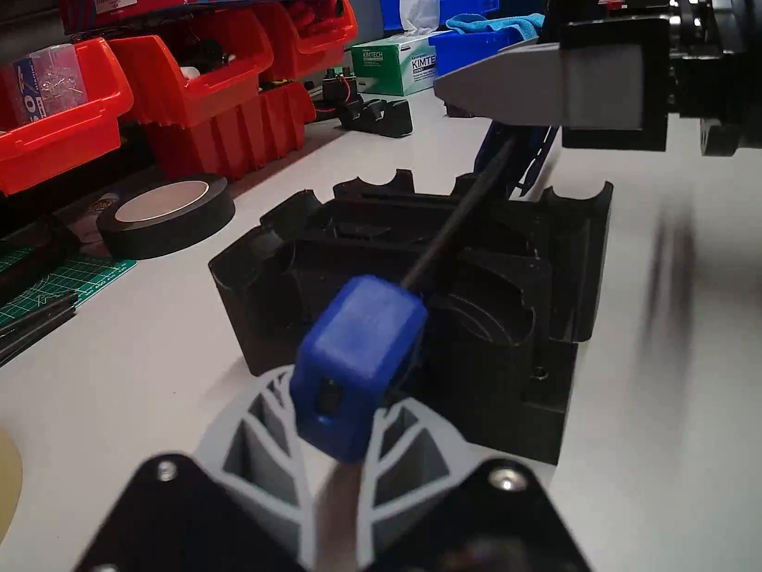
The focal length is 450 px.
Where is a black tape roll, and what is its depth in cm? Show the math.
Position in the image: (161, 219)
Opposite edges: (102, 239), (230, 196)
Size in the image = sqrt((230 - 102)**2 + (239 - 196)**2) = 135 px
True size ~ 10.3 cm
Distance = focal length * true size / size in the image = 450 * 10.3 / 135 = 34.3 cm
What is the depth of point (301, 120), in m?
0.49
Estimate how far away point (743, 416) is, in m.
0.13
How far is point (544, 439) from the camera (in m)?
0.14
